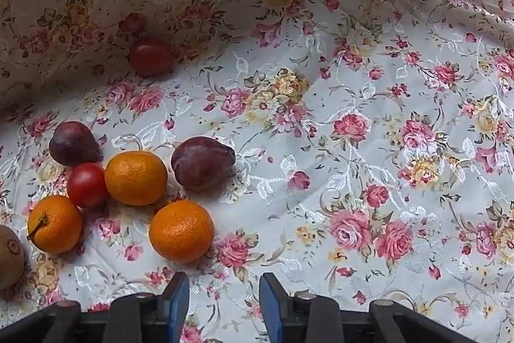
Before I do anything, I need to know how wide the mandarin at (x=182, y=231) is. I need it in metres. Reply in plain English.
The true width of the mandarin at (x=182, y=231) is 0.041 metres.

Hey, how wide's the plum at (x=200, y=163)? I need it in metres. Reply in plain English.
The real width of the plum at (x=200, y=163) is roughly 0.040 metres.

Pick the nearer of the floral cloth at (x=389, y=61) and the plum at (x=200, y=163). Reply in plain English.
Comparing the floral cloth at (x=389, y=61) with the plum at (x=200, y=163), the nearer to the camera is the plum.

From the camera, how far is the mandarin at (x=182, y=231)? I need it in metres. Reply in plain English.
In camera coordinates, the mandarin at (x=182, y=231) has a depth of 0.211 metres.

